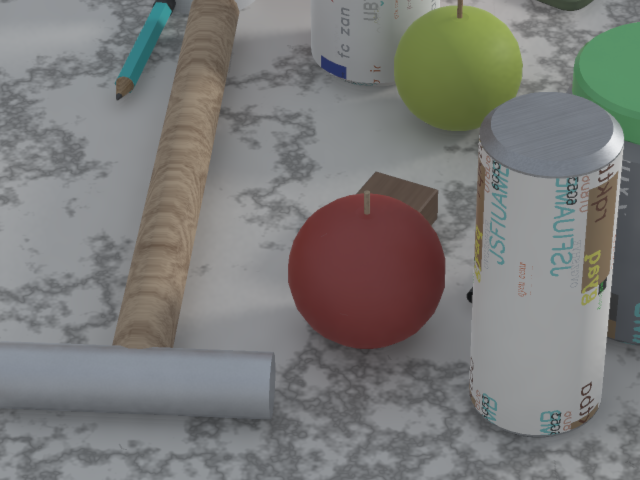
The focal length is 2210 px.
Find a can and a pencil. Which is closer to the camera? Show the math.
Can: at (543, 261), depth ≈ 81.7 cm
Pencil: at (143, 47), depth ≈ 109.0 cm
Compare the depths: 81.7 < 109.0
Answer: can
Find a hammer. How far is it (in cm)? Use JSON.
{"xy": [158, 278], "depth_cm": 91.9}
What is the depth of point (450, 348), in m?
0.920
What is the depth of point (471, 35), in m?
1.013
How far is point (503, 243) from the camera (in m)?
0.821
